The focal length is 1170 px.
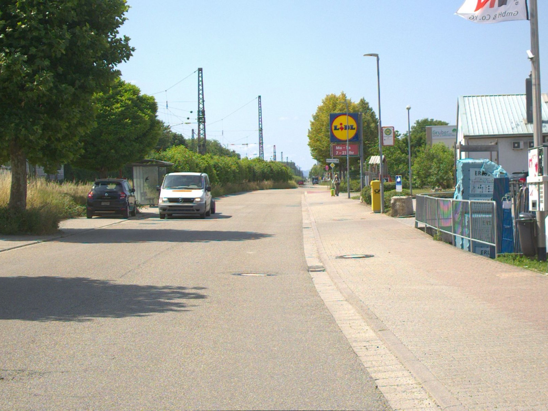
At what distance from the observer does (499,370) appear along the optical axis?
936 centimetres

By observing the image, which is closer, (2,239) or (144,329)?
(144,329)

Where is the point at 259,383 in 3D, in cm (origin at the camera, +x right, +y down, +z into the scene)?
(-12, 137, 906)

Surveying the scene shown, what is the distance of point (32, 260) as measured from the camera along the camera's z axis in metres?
23.4

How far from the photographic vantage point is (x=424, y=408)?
804 centimetres

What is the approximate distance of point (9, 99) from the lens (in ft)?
107

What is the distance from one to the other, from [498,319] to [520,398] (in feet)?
14.9

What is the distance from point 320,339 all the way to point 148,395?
342cm

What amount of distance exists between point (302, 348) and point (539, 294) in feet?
15.8

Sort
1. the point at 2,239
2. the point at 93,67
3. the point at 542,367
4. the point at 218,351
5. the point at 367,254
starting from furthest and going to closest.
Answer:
the point at 93,67 > the point at 2,239 > the point at 367,254 > the point at 218,351 > the point at 542,367

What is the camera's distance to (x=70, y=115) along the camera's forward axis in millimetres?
33231

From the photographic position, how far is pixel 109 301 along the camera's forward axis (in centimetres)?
1550

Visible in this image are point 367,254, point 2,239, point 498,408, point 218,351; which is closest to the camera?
point 498,408

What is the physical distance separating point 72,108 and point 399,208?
58.3ft

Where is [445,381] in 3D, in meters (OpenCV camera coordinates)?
(1.31, 1.34, 9.01)

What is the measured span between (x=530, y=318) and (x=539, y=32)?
27.2 feet

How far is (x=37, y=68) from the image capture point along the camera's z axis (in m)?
31.4

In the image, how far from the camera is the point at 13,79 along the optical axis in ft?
103

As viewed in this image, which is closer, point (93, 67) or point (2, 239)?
point (2, 239)

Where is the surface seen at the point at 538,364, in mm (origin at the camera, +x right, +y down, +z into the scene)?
(2118, 1269, 9411)

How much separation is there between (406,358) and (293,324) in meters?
2.90

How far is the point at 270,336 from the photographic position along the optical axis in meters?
11.8

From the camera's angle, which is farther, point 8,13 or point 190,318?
point 8,13
